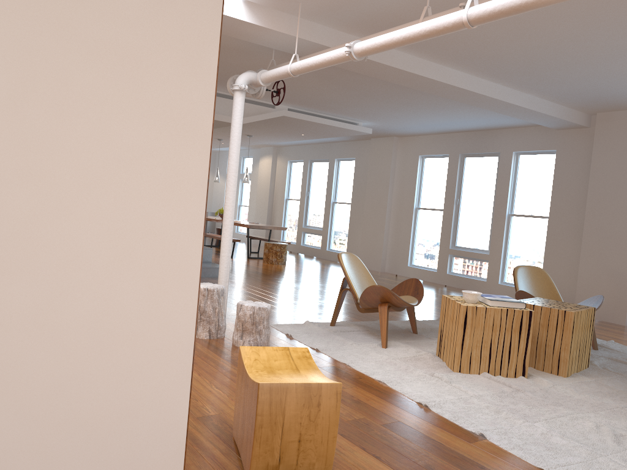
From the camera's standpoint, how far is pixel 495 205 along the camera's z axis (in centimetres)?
887

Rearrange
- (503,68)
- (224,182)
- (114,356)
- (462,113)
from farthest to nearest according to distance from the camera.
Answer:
(224,182)
(462,113)
(503,68)
(114,356)

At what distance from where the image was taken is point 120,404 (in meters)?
1.32

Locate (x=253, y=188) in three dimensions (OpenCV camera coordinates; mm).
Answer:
(-1722, -1333, 15661)

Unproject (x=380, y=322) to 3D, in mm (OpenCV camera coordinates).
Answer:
(576, 754, 4662)

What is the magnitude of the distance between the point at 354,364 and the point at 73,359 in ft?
9.71

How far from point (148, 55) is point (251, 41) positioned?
4.03m

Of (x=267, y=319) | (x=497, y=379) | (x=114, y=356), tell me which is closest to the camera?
(x=114, y=356)

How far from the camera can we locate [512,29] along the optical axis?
15.1 ft

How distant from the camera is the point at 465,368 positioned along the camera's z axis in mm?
4019

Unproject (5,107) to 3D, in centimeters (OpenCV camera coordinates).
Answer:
(-64, -26, 113)

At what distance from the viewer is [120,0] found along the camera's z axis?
1234 mm

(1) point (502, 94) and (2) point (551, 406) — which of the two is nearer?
(2) point (551, 406)

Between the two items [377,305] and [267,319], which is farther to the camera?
[377,305]

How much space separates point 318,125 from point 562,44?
4.69m

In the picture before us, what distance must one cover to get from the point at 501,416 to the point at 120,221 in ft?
8.93

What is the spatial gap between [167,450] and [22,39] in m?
1.02

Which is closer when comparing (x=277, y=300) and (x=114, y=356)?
(x=114, y=356)

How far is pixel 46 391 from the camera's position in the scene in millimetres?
1219

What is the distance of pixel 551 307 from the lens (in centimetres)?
433

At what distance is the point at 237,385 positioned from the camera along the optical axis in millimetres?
2585

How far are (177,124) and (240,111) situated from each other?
11.8ft

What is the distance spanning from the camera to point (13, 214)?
1150mm
